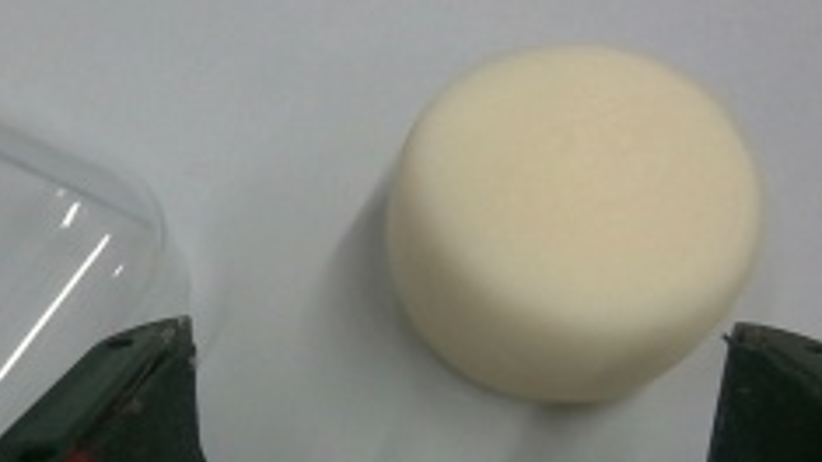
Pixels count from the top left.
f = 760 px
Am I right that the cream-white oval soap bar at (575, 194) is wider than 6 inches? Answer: no
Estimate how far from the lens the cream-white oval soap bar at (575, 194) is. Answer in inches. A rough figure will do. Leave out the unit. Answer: 5
